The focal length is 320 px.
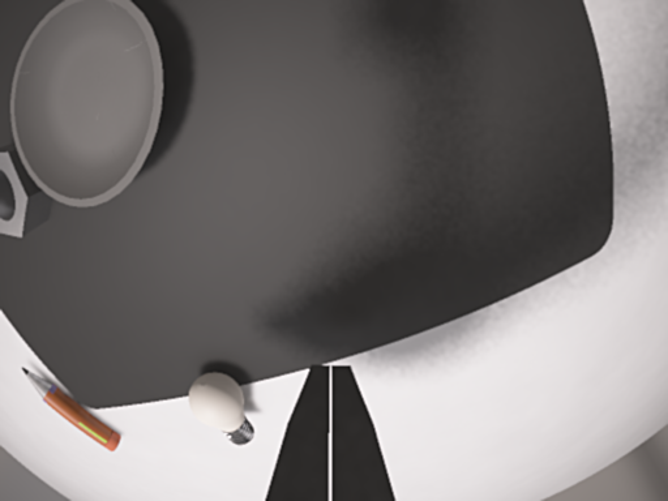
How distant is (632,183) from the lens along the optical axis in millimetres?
112

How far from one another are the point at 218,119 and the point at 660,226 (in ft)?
0.819

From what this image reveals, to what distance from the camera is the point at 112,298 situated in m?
0.131

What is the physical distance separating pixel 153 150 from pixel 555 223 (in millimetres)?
171

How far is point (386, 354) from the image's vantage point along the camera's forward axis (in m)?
0.151

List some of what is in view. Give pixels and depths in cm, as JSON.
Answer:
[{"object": "bulb", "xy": [221, 406], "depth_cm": 13.1}, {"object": "marker", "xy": [75, 412], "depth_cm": 17.0}, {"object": "nut", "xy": [25, 193], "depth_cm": 8.3}, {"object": "bowl", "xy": [88, 99], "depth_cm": 8.5}]

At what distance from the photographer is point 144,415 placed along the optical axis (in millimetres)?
181

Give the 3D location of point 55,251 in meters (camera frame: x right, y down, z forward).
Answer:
(-0.142, 0.000, 0.117)

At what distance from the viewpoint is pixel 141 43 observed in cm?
7.4

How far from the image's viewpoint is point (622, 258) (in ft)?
0.435

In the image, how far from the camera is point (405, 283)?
13.1 cm

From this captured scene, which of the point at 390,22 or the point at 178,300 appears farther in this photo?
the point at 178,300

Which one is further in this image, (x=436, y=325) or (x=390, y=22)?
(x=436, y=325)

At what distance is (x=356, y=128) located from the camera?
102 mm

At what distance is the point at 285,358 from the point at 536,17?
0.187m

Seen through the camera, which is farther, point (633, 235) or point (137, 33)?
point (633, 235)

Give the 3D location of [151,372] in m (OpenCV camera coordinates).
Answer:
(-0.106, 0.071, 0.155)

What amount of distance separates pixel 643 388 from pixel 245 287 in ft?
1.443
